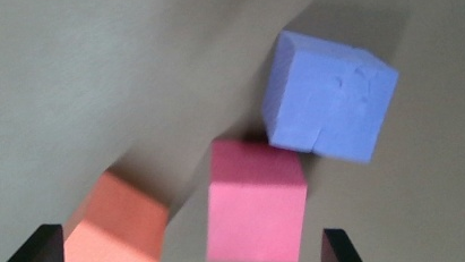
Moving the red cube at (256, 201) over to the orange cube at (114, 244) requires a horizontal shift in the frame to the left.
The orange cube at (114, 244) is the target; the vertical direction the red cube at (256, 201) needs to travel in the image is down.
